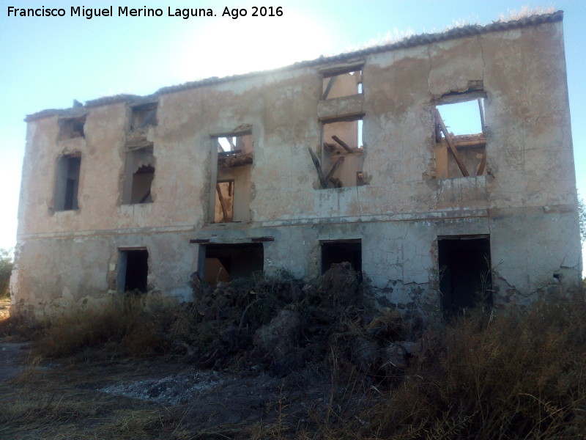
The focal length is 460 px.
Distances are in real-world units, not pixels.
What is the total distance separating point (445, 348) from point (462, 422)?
199 cm

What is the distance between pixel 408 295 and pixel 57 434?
717 cm

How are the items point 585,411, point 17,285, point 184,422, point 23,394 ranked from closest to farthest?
point 585,411 < point 184,422 < point 23,394 < point 17,285

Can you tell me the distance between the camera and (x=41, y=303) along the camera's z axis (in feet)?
46.5

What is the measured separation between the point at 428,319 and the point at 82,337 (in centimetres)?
755

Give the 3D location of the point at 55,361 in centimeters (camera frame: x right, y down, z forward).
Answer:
(-481, 287, 928)

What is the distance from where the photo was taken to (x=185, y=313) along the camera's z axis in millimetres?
10211

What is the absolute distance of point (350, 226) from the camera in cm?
1085

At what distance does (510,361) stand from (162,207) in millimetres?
10773

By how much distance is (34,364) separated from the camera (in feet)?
28.8

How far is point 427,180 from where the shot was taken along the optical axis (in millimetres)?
10344

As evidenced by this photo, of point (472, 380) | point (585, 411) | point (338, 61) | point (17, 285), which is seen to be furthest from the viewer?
point (17, 285)

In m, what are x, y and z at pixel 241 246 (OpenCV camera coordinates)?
(-1.56, 0.81, 13.84)

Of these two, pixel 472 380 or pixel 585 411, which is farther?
pixel 472 380

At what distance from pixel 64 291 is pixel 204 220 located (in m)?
5.17

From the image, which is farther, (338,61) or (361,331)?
(338,61)

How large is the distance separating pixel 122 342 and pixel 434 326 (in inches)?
259

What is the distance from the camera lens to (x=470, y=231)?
977 centimetres

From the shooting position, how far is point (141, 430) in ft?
16.7

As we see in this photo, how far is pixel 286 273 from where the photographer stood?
11.1 m

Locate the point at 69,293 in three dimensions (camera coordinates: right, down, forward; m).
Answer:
(-6.72, 2.22, 13.82)

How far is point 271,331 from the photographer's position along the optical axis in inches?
323

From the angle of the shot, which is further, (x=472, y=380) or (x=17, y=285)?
(x=17, y=285)
